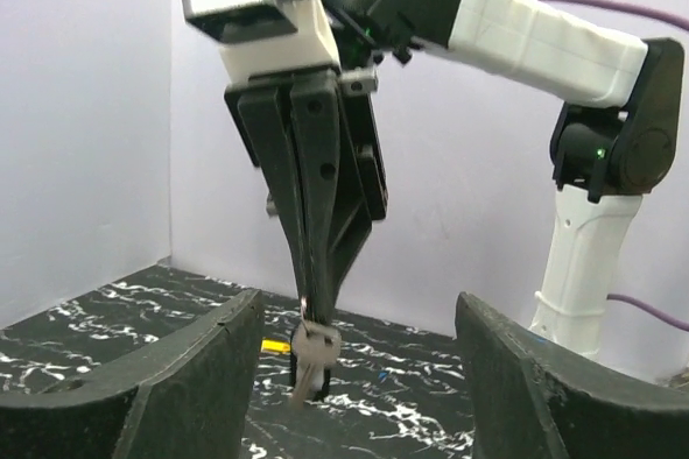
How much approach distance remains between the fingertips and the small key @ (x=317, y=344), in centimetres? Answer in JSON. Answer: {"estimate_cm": 3.2}
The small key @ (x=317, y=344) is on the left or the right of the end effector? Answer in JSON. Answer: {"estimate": "left"}
